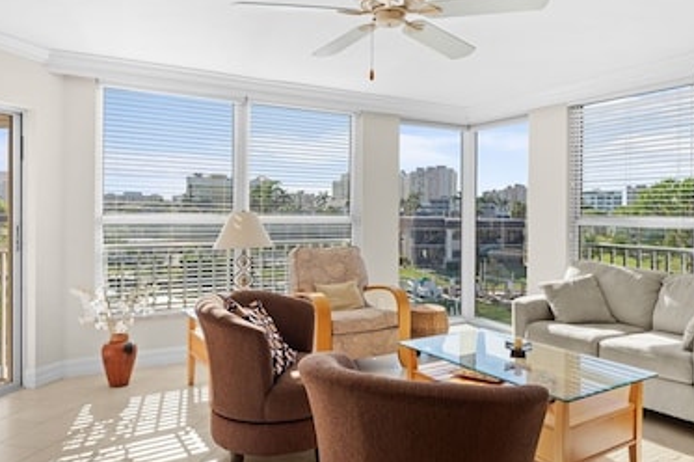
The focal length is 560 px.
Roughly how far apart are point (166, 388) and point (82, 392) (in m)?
0.57

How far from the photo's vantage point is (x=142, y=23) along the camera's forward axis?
3.55 metres

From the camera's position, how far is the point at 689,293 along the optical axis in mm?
3819

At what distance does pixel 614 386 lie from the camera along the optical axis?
2594mm

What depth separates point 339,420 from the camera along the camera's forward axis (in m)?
1.74

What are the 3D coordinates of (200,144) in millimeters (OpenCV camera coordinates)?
(-1303, -776, 5039)

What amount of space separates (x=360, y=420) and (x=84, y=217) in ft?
12.1

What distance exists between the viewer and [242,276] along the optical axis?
494 centimetres

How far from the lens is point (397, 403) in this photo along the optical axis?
158cm

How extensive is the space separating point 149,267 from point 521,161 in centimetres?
387

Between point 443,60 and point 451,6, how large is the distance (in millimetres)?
1909

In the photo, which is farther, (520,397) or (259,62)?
(259,62)

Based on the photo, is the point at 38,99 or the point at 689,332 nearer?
the point at 689,332

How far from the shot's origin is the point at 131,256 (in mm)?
4828

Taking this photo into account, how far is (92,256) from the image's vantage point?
4633 millimetres

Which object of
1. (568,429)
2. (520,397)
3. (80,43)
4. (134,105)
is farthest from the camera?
(134,105)

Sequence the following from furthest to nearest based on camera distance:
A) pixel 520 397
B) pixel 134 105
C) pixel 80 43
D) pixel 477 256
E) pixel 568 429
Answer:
pixel 477 256, pixel 134 105, pixel 80 43, pixel 568 429, pixel 520 397

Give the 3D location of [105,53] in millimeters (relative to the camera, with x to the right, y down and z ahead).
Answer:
(-1816, -1344, 4280)

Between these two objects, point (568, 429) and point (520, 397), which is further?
point (568, 429)

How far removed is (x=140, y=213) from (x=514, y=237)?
3797 mm

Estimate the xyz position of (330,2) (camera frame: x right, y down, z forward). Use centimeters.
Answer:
(-9, -129, 313)

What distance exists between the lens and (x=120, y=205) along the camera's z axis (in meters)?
4.78

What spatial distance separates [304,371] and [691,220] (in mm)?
3820
